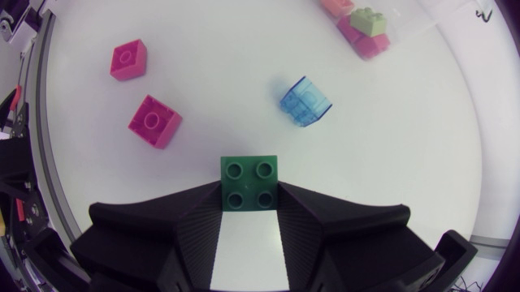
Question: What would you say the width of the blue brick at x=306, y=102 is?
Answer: About 3.0 centimeters, judging by the image.

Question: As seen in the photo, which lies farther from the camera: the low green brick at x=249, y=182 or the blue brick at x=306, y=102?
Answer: The blue brick is the farther one.

